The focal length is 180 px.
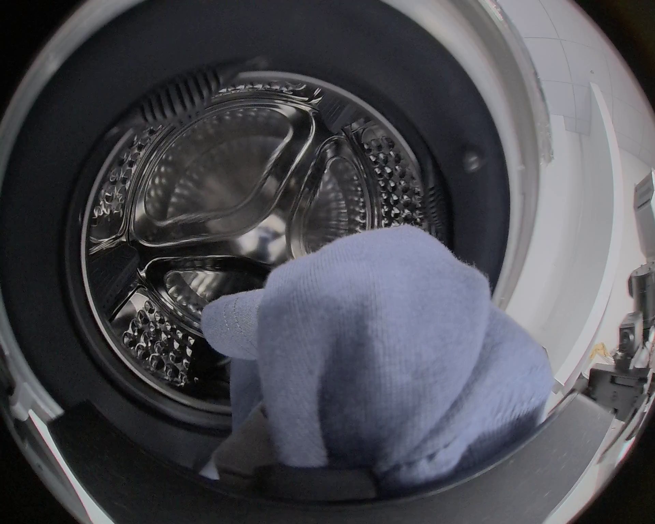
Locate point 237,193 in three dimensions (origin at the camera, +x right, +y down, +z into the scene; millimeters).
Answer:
(-146, -112, 264)

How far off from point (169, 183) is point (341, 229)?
0.350m

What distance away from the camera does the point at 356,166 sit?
34.6 centimetres

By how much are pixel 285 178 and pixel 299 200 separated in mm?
46

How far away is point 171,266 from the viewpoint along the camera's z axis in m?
0.260

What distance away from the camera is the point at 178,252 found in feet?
0.843

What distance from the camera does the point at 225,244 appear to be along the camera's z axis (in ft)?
0.927

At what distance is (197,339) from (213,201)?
25.6cm

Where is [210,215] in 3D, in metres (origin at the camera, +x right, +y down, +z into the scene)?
(-0.194, -0.076, 0.259)

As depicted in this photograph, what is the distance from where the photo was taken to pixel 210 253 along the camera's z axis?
0.279 m

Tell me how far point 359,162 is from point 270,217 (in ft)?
0.710

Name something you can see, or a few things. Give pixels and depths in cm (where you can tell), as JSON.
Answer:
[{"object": "cloth", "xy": [382, 348]}, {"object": "steel drum", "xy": [225, 177], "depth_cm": 25.0}]

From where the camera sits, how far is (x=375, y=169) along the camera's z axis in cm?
32.8

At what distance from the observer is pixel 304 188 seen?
0.307 m

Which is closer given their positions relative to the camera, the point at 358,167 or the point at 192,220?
the point at 192,220

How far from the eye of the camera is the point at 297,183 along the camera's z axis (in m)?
0.298

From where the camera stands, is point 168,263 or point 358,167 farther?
point 358,167
